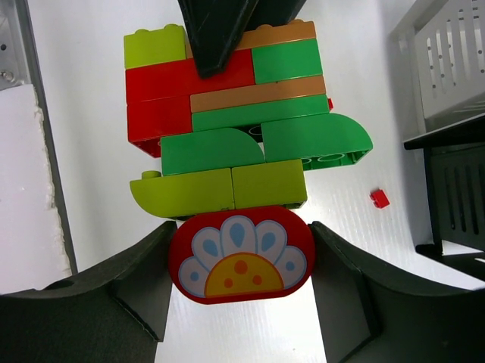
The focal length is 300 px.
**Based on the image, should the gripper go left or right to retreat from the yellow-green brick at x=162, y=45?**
right

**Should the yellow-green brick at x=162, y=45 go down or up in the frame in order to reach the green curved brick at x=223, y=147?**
down

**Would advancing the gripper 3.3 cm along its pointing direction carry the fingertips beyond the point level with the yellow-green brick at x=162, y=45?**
No.

